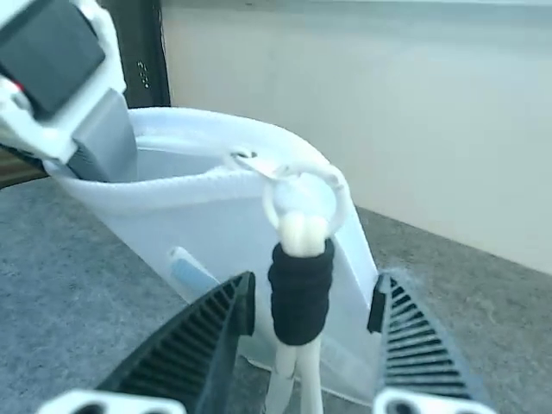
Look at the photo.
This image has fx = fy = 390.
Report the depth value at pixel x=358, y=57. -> 17.5 in, roughly.
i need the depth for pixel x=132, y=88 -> Close to 25.3 in.
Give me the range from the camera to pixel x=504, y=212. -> Its depth is about 16.0 in.
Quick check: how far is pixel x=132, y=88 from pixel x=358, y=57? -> My estimate is 15.4 in.
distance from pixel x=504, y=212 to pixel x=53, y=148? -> Close to 16.3 in.
